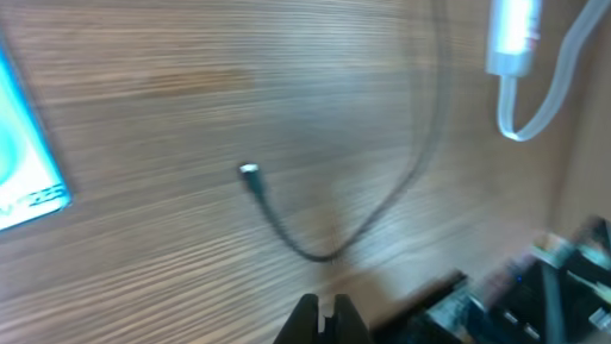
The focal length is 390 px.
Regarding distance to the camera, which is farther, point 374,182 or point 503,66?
point 503,66

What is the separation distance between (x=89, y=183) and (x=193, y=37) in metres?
0.119

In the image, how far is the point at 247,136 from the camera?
31.8 centimetres

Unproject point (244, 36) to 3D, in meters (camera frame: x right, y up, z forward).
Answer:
(-0.044, 0.101, 0.291)

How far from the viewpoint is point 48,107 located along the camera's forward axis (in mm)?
235

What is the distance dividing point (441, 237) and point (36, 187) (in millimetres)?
487

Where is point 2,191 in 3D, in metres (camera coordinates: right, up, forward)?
(-0.175, -0.011, 0.235)

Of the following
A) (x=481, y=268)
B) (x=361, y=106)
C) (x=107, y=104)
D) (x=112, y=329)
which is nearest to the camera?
(x=107, y=104)

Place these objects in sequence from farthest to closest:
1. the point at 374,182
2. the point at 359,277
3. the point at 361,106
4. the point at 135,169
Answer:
the point at 359,277 → the point at 374,182 → the point at 361,106 → the point at 135,169

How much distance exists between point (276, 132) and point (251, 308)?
17.5cm

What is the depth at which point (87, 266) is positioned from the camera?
276 millimetres

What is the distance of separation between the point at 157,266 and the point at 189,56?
160 millimetres

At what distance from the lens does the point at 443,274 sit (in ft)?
1.953

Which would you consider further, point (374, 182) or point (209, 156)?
point (374, 182)

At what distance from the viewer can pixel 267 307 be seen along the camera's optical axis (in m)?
0.389

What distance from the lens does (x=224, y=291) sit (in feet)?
1.153

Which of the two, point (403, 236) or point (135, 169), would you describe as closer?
point (135, 169)

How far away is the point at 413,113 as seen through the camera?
433 millimetres

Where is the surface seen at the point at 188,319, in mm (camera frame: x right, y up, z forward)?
(-100, -128, 339)

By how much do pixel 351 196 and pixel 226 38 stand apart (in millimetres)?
209

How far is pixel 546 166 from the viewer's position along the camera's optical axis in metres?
0.714

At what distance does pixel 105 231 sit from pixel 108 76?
0.346 ft

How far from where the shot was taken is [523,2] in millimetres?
454
